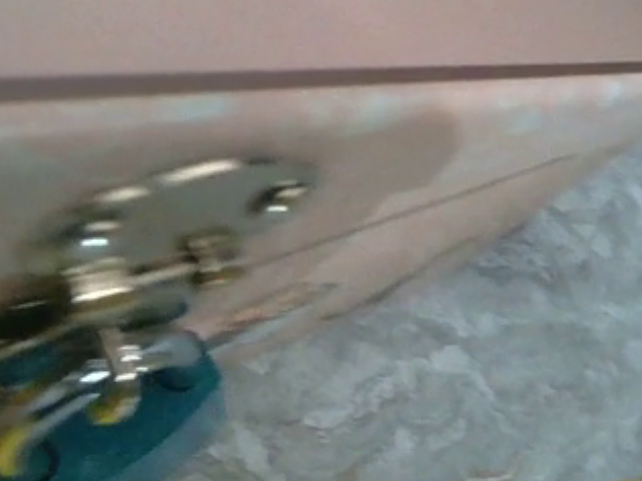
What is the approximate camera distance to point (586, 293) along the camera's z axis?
23.0 centimetres

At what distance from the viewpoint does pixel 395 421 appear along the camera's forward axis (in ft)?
0.532

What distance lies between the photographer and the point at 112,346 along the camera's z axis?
0.076 m

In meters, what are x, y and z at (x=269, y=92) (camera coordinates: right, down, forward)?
(-0.004, -0.010, 0.054)

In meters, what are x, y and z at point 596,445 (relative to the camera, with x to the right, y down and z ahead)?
(0.068, 0.050, 0.197)

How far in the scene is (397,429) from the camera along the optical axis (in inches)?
6.34

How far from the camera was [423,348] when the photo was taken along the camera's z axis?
17.8 centimetres

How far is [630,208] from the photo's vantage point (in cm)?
27.6

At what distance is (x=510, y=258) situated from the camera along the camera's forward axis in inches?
8.50

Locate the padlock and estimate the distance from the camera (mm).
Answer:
(106, 435), 86 mm

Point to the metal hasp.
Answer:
[165,218]

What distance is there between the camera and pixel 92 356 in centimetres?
7.6
